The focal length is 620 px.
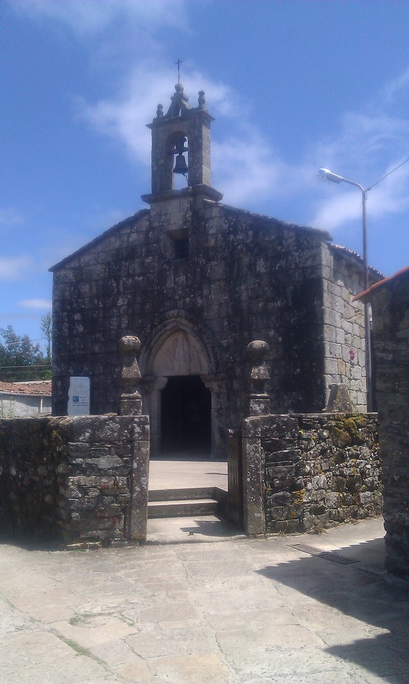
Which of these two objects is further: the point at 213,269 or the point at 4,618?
the point at 213,269

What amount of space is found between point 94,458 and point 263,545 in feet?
7.18

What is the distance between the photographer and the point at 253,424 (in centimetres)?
771

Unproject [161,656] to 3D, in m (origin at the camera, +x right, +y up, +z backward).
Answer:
(-0.29, -2.11, -4.18)

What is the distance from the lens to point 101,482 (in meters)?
7.22

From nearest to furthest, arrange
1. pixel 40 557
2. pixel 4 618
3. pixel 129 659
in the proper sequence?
pixel 129 659 → pixel 4 618 → pixel 40 557

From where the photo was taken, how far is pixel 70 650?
4.30 m

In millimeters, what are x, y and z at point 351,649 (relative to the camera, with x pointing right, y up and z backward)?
(994, -2078, -4223)

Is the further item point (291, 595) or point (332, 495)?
point (332, 495)

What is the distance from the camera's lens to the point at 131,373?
795cm

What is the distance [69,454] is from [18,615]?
2.32m

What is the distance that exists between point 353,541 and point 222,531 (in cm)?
159

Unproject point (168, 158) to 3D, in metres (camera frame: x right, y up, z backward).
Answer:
(-0.86, 4.37, -14.84)

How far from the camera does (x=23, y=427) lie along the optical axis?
8.18 m

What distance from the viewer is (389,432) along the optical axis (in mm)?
5766

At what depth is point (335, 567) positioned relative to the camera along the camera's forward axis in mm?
6246

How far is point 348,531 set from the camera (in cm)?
809

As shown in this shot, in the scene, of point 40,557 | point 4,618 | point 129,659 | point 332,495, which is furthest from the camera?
point 332,495

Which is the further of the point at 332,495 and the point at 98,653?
the point at 332,495

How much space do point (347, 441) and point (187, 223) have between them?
7.33m

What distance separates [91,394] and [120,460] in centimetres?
786

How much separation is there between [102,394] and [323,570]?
9523 mm

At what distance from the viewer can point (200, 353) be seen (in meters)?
13.9
